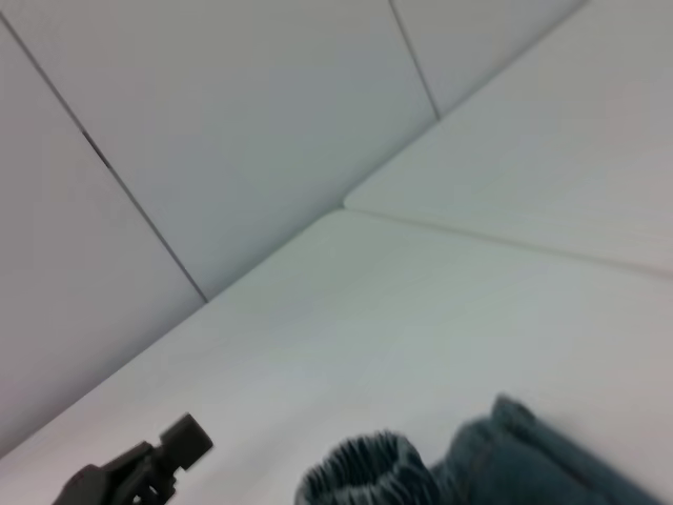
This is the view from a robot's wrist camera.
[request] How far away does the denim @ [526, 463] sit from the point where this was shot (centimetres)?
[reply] approx. 33.5 centimeters
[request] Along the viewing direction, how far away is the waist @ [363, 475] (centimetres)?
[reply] approx. 30.7 centimeters
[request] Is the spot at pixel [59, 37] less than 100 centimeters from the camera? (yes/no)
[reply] yes
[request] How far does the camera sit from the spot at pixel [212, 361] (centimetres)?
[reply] approx. 60.3 centimeters
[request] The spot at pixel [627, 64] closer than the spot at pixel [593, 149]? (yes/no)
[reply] no
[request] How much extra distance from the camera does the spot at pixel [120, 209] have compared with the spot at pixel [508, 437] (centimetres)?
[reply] approx. 33.0 centimeters
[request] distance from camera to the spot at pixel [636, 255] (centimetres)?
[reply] approx. 44.9 centimeters
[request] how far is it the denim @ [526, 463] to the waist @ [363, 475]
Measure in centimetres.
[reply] approx. 9.0 centimeters
